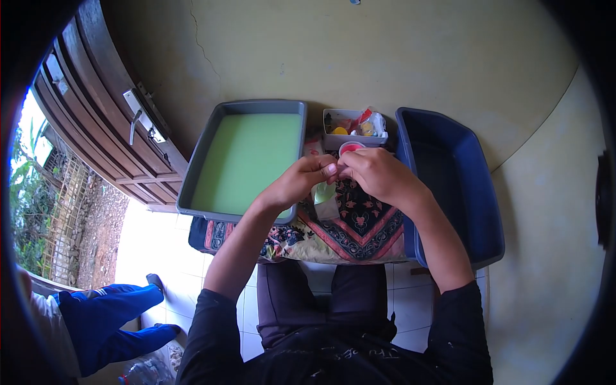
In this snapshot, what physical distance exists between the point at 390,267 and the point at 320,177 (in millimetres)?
1071

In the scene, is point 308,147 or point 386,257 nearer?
point 386,257

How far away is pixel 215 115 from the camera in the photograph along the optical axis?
0.528 m

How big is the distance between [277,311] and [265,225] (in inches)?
14.14

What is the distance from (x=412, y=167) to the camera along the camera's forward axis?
449 millimetres

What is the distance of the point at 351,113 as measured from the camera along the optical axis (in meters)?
0.603

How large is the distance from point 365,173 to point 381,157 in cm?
3.1

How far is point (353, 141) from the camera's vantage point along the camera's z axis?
1.743 ft

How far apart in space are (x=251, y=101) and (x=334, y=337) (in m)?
0.687

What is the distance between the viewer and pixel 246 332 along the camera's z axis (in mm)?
912

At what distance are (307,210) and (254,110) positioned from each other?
0.356m

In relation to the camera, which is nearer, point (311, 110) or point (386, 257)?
point (386, 257)

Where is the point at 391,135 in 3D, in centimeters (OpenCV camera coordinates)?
(28.3, -22.5, 62.6)

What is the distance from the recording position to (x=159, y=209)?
1.129m

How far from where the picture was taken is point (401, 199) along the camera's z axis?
251 millimetres

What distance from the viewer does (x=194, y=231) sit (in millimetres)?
501

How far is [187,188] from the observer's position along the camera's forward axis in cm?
43.3

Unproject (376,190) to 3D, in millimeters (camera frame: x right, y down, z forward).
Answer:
(89, -12, 256)

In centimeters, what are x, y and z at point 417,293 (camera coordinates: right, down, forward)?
(74.1, 64.6, 110.9)

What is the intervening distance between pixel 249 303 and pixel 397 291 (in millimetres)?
913
